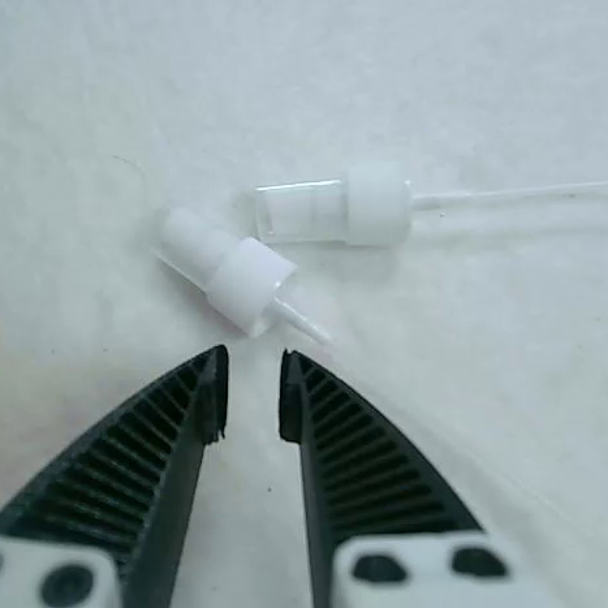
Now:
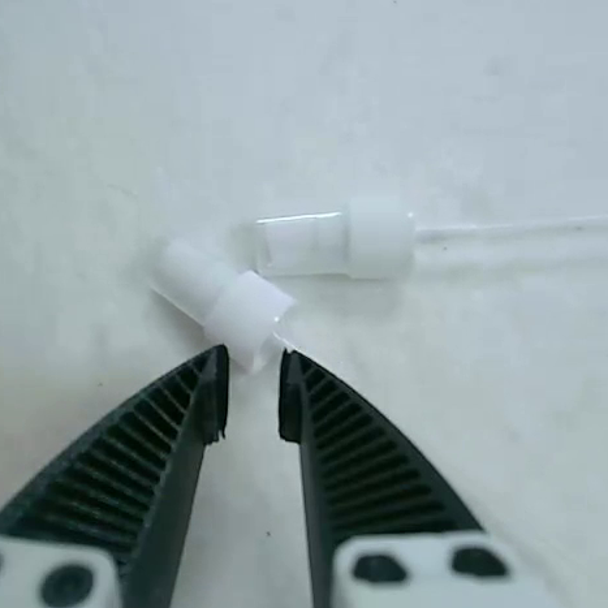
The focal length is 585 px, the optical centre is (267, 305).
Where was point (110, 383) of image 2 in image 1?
[115, 349]
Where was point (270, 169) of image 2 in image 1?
[269, 139]
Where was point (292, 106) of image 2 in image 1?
[290, 75]
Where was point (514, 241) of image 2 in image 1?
[509, 208]
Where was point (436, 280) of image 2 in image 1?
[433, 247]
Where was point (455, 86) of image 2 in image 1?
[452, 54]
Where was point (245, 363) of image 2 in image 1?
[245, 328]
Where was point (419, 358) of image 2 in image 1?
[416, 323]
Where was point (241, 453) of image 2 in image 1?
[243, 415]
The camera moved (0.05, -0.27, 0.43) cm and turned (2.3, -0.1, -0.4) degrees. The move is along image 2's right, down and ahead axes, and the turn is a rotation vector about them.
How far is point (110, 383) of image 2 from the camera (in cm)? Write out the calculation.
Match in image 1: (115, 349)
Lens distortion: small
Corrected for the turn = (115, 349) rotated by (-2.3, 0.1, 0.4) degrees = (115, 372)
Shift in y = 372 - 383 = -11 px
Pixels from centre = 372 - 305 = 67 px
Depth = (focal length * move down - pixels from centre * move ahead) / shift = (585 * (-0.27) - 67 * 0.43) / (-11) = (-157.95 - 28.81) / (-11) = -186.76 / (-11) = 17.0 cm
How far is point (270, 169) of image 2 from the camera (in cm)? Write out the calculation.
Match in image 1: (269, 139)
Lens distortion: small
Corrected for the turn = (269, 139) rotated by (-2.3, 0.1, 0.4) degrees = (271, 164)
Shift in y = 164 - 169 = -5 px, too small to triangulate
Estimated depth ~ 18.4 cm
